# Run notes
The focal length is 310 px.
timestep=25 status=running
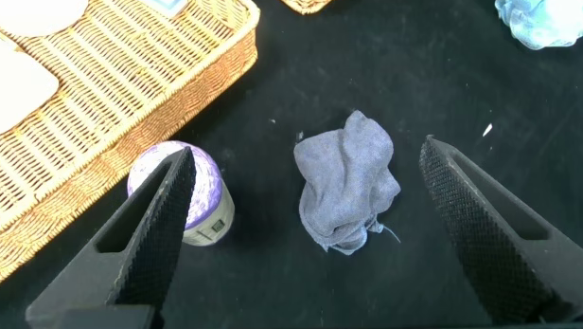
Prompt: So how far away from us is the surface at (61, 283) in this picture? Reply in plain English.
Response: It's roughly 63 millimeters from the lens.

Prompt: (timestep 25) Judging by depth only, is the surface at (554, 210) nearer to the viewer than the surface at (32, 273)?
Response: No

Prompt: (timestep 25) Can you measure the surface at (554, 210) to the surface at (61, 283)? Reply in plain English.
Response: approx 449 millimeters

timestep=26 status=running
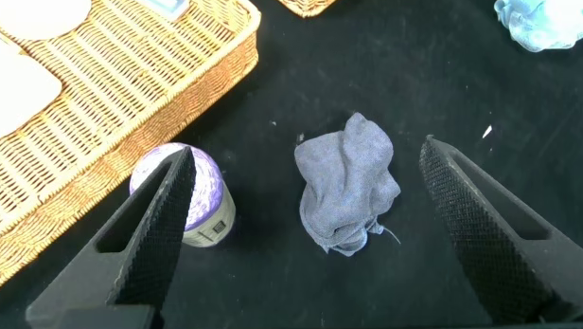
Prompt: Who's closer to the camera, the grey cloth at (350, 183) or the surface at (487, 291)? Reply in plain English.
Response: The surface at (487, 291), I think.

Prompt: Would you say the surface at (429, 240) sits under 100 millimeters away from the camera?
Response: No

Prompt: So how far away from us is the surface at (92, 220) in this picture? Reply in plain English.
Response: Looks like 293 millimeters.

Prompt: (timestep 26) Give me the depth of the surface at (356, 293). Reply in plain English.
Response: 294 millimeters from the camera.

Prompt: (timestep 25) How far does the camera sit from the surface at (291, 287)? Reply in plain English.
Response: About 288 millimeters from the camera.

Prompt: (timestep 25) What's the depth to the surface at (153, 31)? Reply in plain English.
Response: The camera is 358 millimeters from the surface at (153, 31).

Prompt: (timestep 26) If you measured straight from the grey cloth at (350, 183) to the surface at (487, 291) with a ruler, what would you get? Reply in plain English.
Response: Straight line: 185 millimeters.

